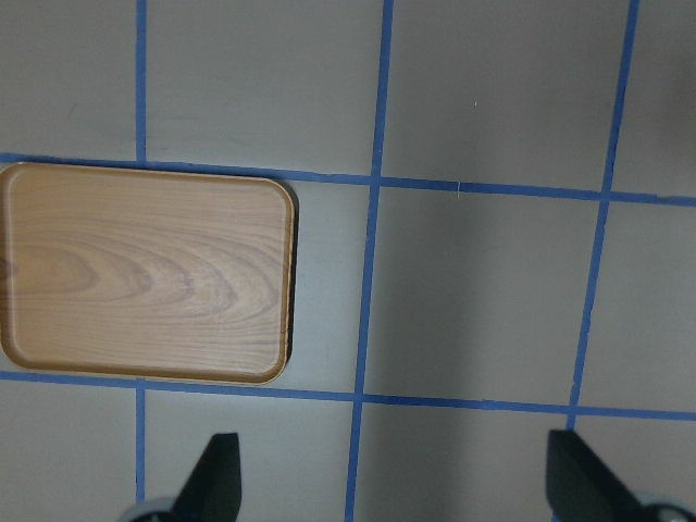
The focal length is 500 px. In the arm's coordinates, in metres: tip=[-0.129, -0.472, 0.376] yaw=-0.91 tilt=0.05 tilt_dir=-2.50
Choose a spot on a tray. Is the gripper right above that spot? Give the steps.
Tray: pixel (141, 272)
Going straight down, the gripper lands at: (363, 262)
Offset right in the picture: about -0.235 m
Offset up in the picture: about -0.009 m
Picture right, in the arm's axes = (cos(yaw), sin(yaw)) = (cos(-0.91), sin(-0.91)) = (0.614, -0.790)
Picture up, in the arm's axes = (-sin(yaw), cos(yaw)) = (0.790, 0.614)
Move = offset right * picture right + offset up * picture up = -0.235 * (0.614, -0.790) + (-0.009) * (0.790, 0.614) = (-0.151, 0.180) m
New position = tip + move = (-0.129, -0.472) + (-0.151, 0.180) = (-0.280, -0.292) m
Length of the move = sqrt((-0.151)^2 + 0.180^2) = 0.235 m
Lined up (within 0.02 m)? 0.235 >= 0.02, so no
